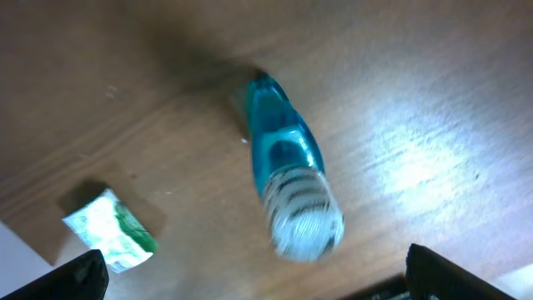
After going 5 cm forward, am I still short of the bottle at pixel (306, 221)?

no

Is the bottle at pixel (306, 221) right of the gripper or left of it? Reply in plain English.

To bring the tool in line with the bottle at pixel (306, 221), nudge it right.

